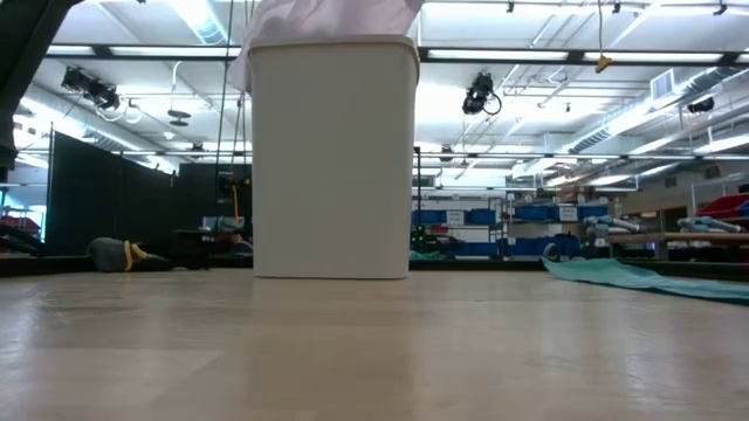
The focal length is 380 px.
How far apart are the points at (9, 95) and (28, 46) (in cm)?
5.6
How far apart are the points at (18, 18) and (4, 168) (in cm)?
16.1
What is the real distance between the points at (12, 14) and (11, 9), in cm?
0.5
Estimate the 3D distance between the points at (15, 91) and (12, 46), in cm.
4.7
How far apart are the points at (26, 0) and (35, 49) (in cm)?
4.8
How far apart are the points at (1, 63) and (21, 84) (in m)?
0.03
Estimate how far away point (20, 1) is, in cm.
40.0
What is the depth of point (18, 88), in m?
0.41
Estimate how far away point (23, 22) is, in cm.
39.9
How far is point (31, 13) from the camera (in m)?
0.40
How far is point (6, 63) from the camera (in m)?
0.39
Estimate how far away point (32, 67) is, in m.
0.42
